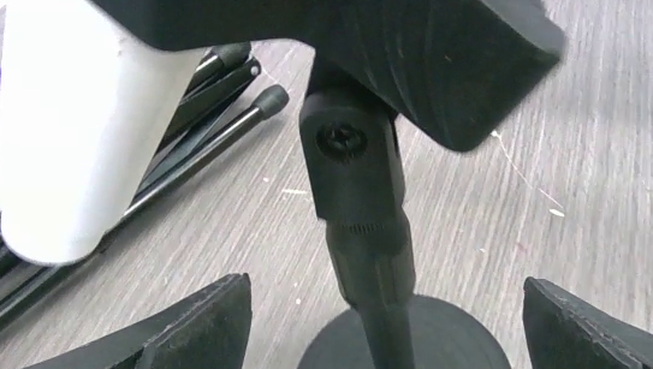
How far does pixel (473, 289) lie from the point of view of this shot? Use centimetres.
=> 27.9
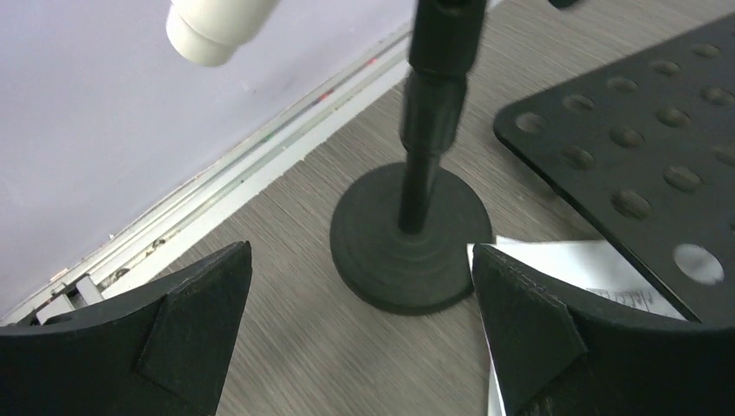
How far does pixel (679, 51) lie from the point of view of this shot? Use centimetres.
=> 30.5
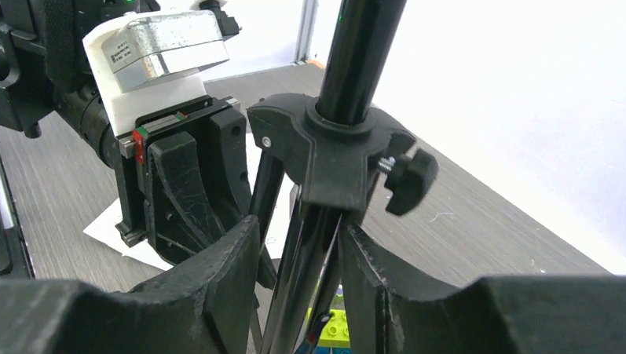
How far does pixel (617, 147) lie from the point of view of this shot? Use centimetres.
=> 52.2
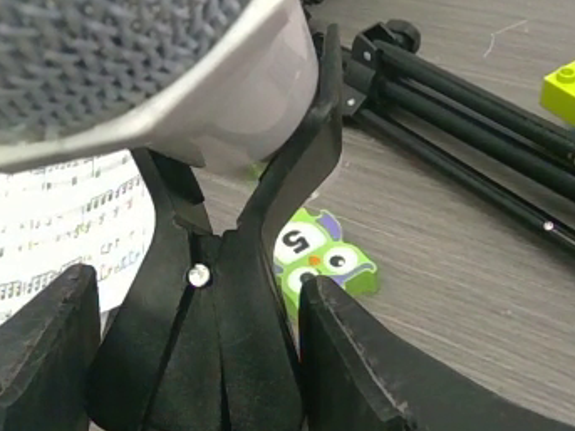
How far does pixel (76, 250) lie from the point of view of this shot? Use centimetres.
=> 42.5
